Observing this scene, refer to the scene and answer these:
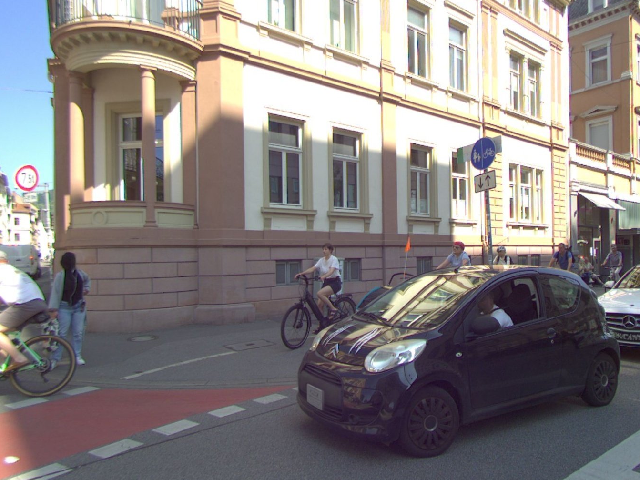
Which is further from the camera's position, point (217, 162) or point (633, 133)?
point (633, 133)

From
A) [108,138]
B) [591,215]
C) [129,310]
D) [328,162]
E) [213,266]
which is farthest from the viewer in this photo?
[591,215]

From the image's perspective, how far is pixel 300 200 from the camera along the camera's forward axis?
472 inches

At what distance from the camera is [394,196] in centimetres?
1364

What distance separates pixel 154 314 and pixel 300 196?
174 inches

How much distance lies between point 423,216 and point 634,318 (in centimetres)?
800

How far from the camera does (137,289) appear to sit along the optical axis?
965cm

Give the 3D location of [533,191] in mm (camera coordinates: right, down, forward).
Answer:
(8648, -1876, 18639)

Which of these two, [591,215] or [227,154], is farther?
[591,215]

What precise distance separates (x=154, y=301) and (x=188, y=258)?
112 cm

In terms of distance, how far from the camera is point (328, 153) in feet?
40.4

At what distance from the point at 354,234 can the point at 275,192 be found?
8.03ft

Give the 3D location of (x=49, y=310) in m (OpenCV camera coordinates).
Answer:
(-3.32, 0.83, 6.04)

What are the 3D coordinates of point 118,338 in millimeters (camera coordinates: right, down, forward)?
(-3686, 1748, 8926)

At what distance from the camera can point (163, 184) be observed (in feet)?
35.4

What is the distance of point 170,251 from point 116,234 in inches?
41.7

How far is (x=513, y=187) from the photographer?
18.1 m

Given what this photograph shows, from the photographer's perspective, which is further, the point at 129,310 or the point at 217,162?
the point at 217,162

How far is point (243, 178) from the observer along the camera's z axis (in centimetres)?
1078

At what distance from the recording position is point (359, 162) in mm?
13170

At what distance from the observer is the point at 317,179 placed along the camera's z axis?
12.1 metres

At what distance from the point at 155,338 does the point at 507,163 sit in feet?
45.6

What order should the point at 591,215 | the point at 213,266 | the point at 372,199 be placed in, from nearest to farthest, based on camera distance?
the point at 213,266
the point at 372,199
the point at 591,215
